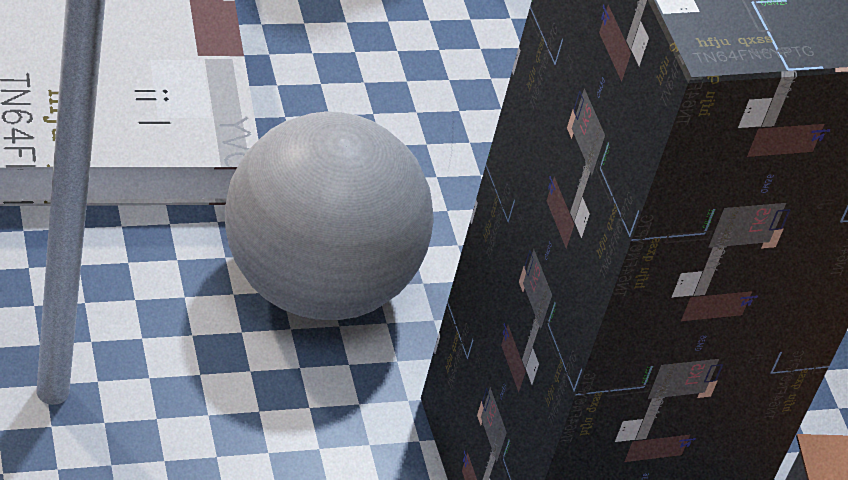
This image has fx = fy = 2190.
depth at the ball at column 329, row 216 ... 0.568 m
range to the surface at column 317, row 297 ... 0.579 m
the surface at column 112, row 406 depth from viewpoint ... 0.576 m
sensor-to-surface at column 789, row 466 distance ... 0.603 m
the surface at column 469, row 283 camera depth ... 0.548 m
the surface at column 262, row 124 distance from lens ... 0.657 m
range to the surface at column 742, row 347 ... 0.489 m
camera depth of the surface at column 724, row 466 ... 0.525 m
